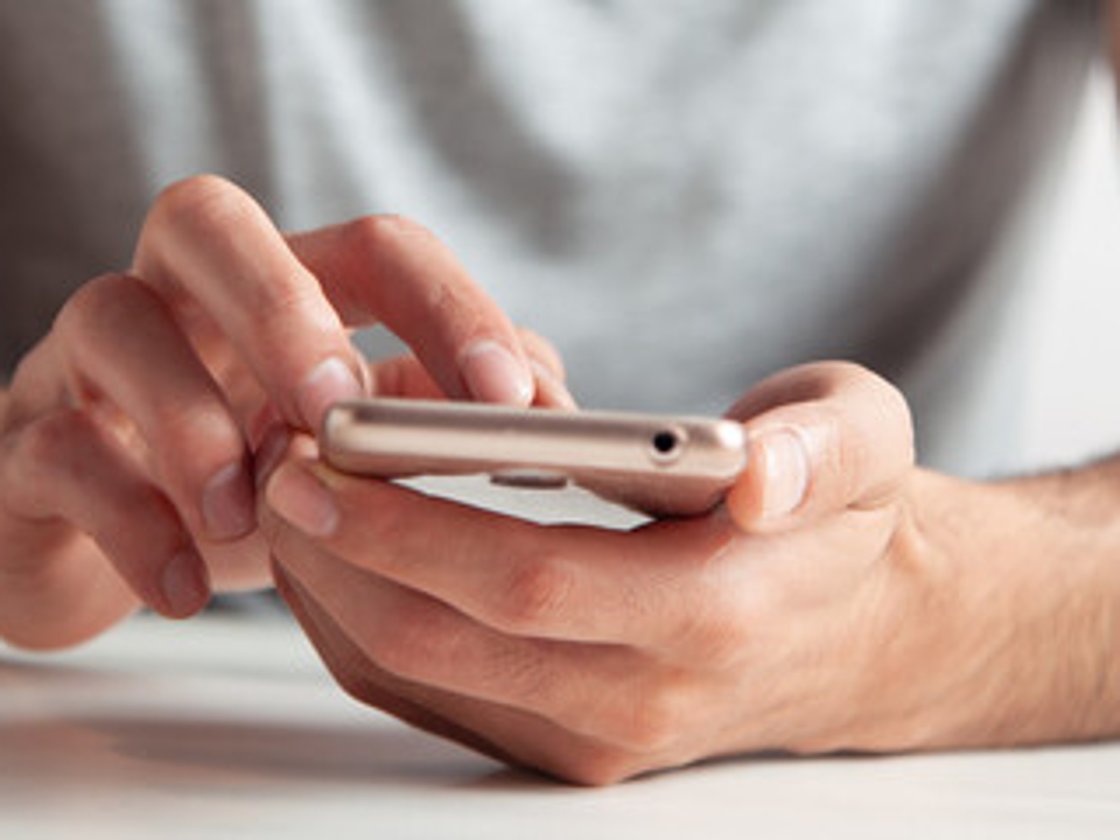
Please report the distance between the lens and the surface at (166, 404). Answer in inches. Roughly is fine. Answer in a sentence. From where the picture was taken, the surface at (166, 404) is about 24 inches away.
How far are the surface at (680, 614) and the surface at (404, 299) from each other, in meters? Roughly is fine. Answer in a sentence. The surface at (404, 299) lies at a distance from the surface at (680, 614) of about 0.10 meters.
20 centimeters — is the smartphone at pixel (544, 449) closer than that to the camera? nope
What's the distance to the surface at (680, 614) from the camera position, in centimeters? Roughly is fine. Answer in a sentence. The camera sees the surface at (680, 614) at a depth of 56 centimeters.
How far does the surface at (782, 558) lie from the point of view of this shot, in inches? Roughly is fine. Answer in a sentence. In this image, the depth of the surface at (782, 558) is roughly 23 inches.
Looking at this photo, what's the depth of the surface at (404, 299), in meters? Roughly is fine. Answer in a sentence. The surface at (404, 299) sits 0.60 meters from the camera.
